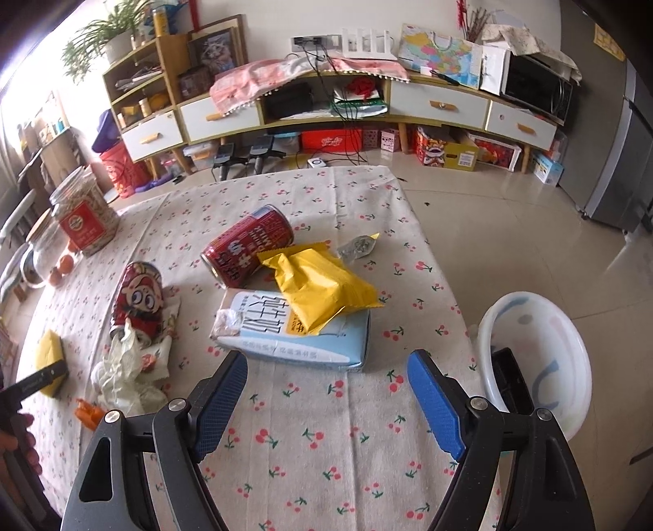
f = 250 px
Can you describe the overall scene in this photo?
A table with a cherry-print cloth holds red drink cans, a light blue carton, jars and crumpled packaging, with gripper arms reaching in from the bottom. Behind it is a room with a tiled floor, a long low cabinet with white drawers, and assorted boxes stored underneath.

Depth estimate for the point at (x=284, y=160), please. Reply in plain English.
The depth of the point at (x=284, y=160) is 41.4 inches.

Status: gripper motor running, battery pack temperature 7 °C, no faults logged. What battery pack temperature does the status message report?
7 °C

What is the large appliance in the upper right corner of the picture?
It is a grey refrigerator.

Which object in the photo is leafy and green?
It is a potted plant standing on top of the wooden shelf.

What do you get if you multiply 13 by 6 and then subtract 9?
69

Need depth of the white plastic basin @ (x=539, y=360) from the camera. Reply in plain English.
From the lens, the white plastic basin @ (x=539, y=360) is about 10.2 inches away.

